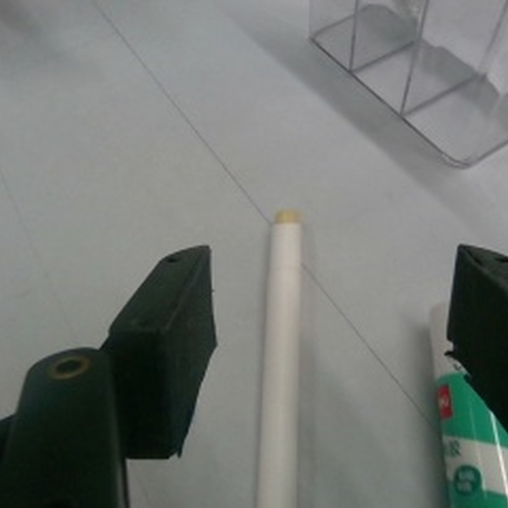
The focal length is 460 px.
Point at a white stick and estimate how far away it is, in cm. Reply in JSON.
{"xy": [282, 360], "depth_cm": 16.1}
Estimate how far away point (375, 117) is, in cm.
23.4
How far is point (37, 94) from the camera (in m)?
0.250
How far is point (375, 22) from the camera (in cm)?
21.1
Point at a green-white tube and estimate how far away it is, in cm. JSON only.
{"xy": [466, 454], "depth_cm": 13.3}
